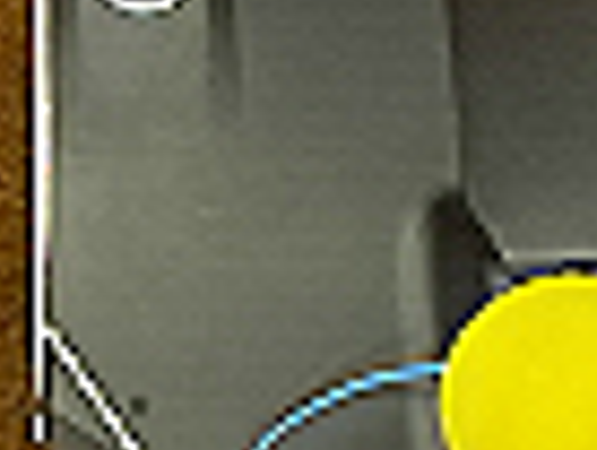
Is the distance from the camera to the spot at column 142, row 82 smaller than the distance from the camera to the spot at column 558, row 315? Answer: nope
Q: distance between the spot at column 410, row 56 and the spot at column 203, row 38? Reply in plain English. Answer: Straight-line distance, the spot at column 410, row 56 to the spot at column 203, row 38: 4.6 in.
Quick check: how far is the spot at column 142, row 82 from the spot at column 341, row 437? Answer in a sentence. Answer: The distance of the spot at column 142, row 82 from the spot at column 341, row 437 is about 8.4 in.
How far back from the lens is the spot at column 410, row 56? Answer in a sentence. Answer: From the lens, the spot at column 410, row 56 is about 17.7 in away.
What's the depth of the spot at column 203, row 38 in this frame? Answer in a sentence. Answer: Relative to the camera, the spot at column 203, row 38 sits at a depth of 17.2 in.
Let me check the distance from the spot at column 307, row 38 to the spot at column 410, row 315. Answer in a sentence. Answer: The spot at column 410, row 315 lies at a distance from the spot at column 307, row 38 of about 6.5 in.
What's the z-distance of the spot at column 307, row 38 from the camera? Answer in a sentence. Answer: The range from the camera to the spot at column 307, row 38 is 17.5 in.
